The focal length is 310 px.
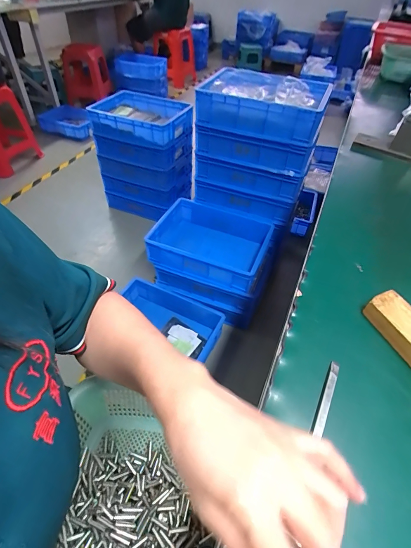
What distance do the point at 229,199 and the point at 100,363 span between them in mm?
1000

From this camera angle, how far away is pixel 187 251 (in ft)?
3.43

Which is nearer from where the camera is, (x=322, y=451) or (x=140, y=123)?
(x=322, y=451)

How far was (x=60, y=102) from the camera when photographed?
240.3 centimetres

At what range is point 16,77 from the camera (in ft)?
6.84

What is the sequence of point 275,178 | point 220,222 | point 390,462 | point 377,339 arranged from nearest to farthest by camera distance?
point 390,462
point 377,339
point 275,178
point 220,222

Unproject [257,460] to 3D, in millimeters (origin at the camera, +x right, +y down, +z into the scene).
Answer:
(29, 106, 177)

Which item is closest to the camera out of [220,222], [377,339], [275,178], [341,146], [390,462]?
[390,462]

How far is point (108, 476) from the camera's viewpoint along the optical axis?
1.174 ft

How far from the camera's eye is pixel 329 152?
208.8 centimetres

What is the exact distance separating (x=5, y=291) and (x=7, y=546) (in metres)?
0.14

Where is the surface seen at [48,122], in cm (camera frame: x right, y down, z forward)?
(-112.3, -108.1, 223.0)

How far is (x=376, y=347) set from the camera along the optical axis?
1.104ft

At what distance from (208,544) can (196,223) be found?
3.656 feet

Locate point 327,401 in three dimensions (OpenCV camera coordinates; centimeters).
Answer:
(11.2, 11.7, 28.6)

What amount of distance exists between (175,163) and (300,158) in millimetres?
652

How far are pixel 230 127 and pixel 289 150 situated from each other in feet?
0.68

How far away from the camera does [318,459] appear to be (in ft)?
0.66

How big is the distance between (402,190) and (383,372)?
464 mm

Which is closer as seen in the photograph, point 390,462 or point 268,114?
point 390,462

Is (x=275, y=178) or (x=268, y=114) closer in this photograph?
(x=268, y=114)

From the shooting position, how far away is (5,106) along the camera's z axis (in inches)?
72.49

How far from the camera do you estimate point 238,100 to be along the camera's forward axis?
0.96 m
